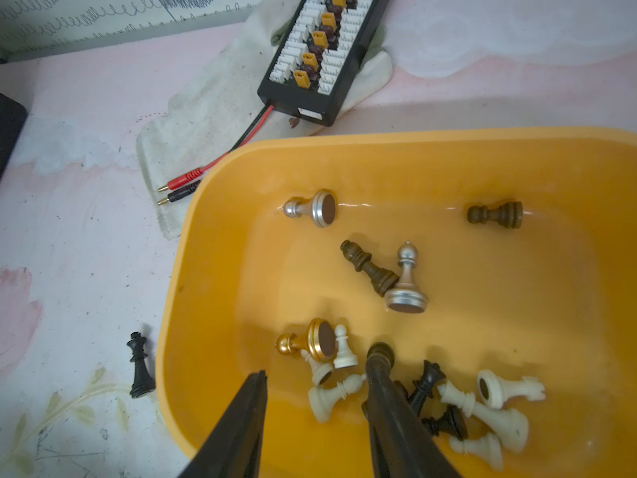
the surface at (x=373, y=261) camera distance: 18.7 cm
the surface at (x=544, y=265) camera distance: 15.9 cm
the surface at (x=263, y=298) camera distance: 20.5 cm
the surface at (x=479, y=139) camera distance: 12.4 cm
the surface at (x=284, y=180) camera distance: 18.7 cm
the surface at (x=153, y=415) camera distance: 21.6 cm
